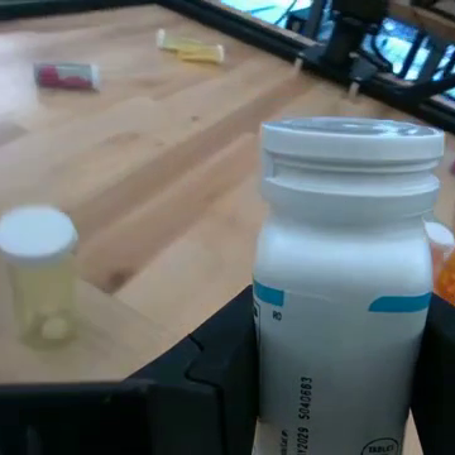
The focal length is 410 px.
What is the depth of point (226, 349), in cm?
6.9
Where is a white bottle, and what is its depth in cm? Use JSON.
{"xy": [350, 183], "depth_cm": 7.1}
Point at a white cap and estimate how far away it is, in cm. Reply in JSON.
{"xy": [36, 233], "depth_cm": 15.1}
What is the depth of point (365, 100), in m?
0.69
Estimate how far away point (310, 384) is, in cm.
7.8
